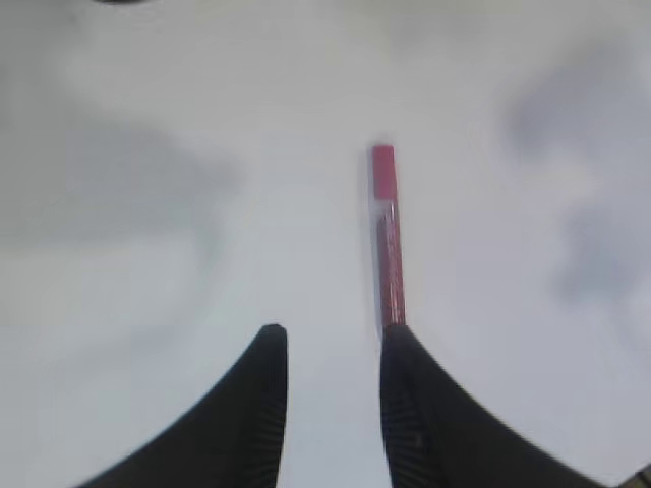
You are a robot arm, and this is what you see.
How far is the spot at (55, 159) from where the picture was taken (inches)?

11.0

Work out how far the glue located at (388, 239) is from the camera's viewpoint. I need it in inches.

11.6

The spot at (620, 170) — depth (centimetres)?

32.5

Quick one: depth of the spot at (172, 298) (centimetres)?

28.7

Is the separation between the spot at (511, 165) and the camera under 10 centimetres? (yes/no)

no

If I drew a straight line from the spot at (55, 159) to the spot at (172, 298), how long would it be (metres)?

0.100

